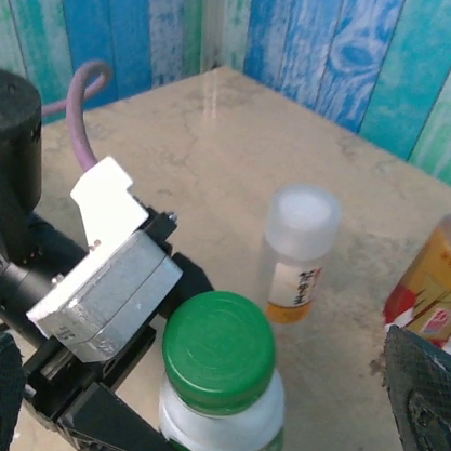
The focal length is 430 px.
Prompt: If you moved straight from the lens to each object at the same pace, which trip, to the white bottle at 223,434 or the whitish cap at 304,212, would be slower?
Response: The whitish cap

Prompt: To keep a tool well away from the whitish cap at 304,212, on which side of the white bottle at 223,434 should it wait, left or right in the image?
Response: Left

Prompt: If this photo were printed and then turned round through a full circle, which side would the whitish cap at 304,212 be on, left or right?
Response: Right

Prompt: Which statement about distance from the camera is true: the whitish cap at 304,212 is nearer or the white bottle at 223,434 is nearer?
Response: The white bottle is nearer

